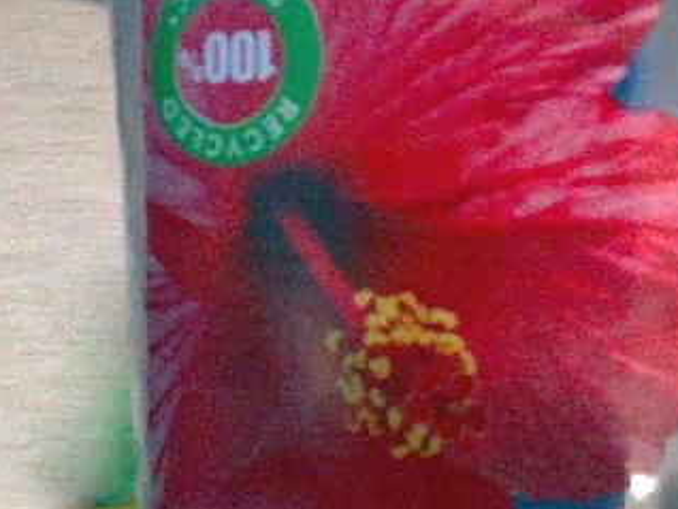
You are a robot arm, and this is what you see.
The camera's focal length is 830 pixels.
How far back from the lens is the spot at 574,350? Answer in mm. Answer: 51
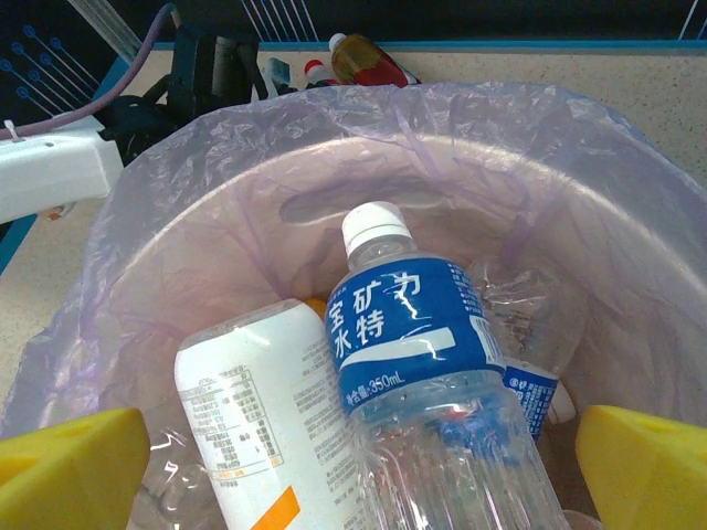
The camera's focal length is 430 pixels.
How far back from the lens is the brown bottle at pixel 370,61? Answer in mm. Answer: 544
